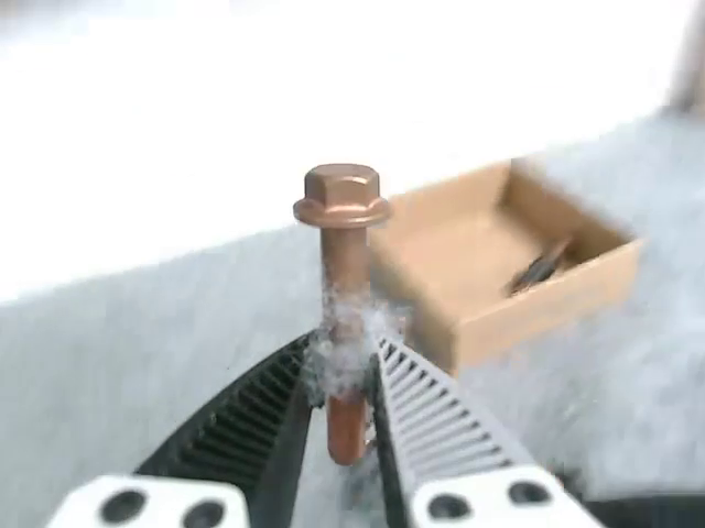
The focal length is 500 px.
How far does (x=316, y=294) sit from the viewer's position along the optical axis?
430 mm

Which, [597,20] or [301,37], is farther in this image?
[597,20]

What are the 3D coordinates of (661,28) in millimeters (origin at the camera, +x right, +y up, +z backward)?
(330, 253, -527)

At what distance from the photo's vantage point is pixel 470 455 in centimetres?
8.4

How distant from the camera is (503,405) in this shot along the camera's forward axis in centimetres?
32.2

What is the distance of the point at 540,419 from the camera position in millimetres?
310

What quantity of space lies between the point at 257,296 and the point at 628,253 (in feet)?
0.96

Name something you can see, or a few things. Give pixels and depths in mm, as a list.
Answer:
- copper bolt [345, 274]: 117 mm

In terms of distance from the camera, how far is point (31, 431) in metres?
0.36

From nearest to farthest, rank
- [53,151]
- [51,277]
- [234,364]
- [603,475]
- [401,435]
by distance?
[401,435]
[603,475]
[234,364]
[53,151]
[51,277]

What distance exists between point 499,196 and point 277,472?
42.3cm

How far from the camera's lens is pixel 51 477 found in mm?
326

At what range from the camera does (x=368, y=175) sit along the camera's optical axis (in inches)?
4.32

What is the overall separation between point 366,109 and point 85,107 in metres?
0.24

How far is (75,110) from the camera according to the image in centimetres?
40.7

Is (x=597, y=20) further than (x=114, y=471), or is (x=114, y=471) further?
(x=597, y=20)

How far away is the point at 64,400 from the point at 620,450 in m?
0.38

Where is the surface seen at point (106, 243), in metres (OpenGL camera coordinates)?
(-0.237, 0.021, -0.481)
